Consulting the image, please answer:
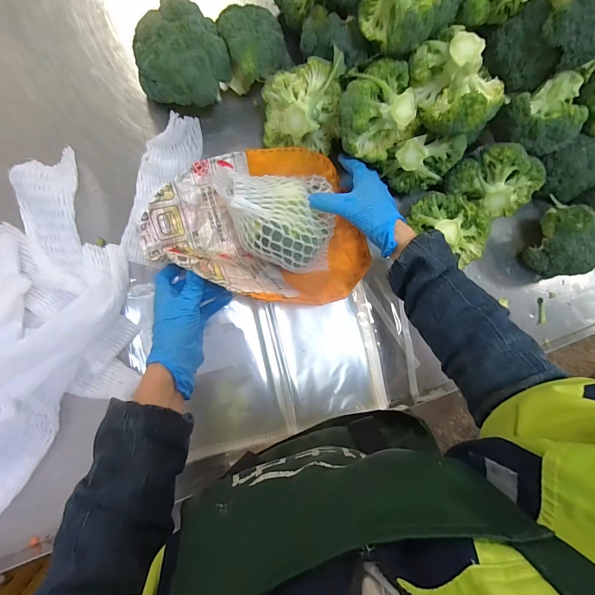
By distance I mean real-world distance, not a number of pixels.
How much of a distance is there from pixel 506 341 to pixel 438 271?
98 mm

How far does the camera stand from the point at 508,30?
0.479 m

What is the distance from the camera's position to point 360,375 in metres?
0.549

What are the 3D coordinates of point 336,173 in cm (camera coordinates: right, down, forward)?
(6.3, -19.7, 56.1)

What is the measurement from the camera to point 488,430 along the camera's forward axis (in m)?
0.327

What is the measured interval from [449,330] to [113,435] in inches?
14.03

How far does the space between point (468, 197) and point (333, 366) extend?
1.147 feet

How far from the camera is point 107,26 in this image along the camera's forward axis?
0.556 m

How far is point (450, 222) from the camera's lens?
0.490m

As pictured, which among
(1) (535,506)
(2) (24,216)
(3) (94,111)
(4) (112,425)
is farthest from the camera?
(3) (94,111)

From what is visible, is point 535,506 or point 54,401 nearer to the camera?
point 535,506

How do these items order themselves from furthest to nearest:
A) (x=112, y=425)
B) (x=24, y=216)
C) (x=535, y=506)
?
1. (x=24, y=216)
2. (x=112, y=425)
3. (x=535, y=506)

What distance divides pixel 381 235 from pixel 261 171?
0.685 ft

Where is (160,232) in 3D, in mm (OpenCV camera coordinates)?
(-189, -90, 496)

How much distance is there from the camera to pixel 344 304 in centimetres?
55.9

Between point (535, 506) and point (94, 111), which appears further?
point (94, 111)

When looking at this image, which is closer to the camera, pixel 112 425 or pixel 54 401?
pixel 112 425

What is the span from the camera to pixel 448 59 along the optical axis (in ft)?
1.402

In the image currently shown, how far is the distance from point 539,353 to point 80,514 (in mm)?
446

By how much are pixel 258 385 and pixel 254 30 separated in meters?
0.500

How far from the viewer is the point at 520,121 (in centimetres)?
49.4

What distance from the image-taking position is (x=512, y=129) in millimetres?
510

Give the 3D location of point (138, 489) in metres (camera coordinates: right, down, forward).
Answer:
(-0.143, 0.172, 0.319)
